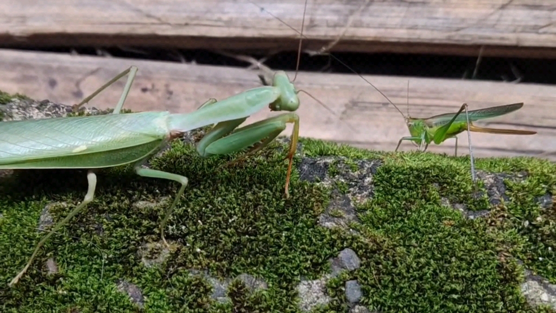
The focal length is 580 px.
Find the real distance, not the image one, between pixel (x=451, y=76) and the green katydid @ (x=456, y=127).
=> 0.030 m
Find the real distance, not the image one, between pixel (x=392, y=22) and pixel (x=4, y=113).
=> 0.102 m
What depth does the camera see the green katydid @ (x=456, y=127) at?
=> 0.146 m
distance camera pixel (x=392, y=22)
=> 0.162 m
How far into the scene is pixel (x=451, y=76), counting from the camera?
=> 0.171 m
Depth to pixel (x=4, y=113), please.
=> 0.124 m
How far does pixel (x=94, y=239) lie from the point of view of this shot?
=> 0.105 m
